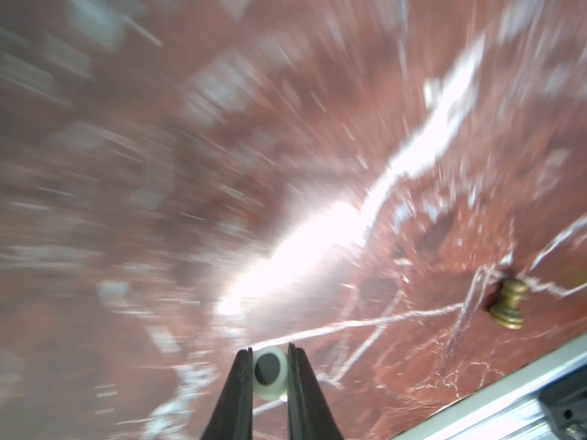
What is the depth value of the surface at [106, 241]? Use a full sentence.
Seen from the camera, the surface at [106, 241] lies at a depth of 12.5 centimetres.
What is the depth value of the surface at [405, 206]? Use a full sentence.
Seen from the camera, the surface at [405, 206] lies at a depth of 14.6 centimetres.
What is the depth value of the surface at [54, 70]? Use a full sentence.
Seen from the camera, the surface at [54, 70] lies at a depth of 9.9 centimetres.
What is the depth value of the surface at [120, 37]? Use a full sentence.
Seen from the camera, the surface at [120, 37] lies at a depth of 10.0 centimetres.
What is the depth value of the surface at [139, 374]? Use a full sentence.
Seen from the camera, the surface at [139, 374] lies at a depth of 15.4 centimetres.
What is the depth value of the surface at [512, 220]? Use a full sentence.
Seen from the camera, the surface at [512, 220] lies at a depth of 15.9 centimetres.
